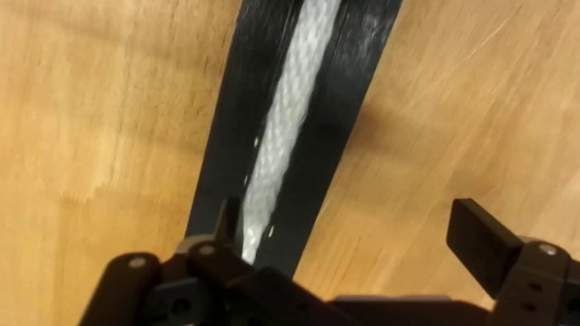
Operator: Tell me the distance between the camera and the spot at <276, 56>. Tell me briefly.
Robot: Approximately 17.7 cm.
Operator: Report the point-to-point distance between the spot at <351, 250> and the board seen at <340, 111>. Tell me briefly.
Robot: 13.6 cm
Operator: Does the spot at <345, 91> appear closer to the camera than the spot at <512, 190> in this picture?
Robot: Yes.
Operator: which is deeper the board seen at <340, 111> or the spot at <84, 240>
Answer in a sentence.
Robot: I'd go with the spot at <84, 240>.
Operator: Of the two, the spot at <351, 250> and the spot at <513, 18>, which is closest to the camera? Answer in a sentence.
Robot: That would be the spot at <513, 18>.
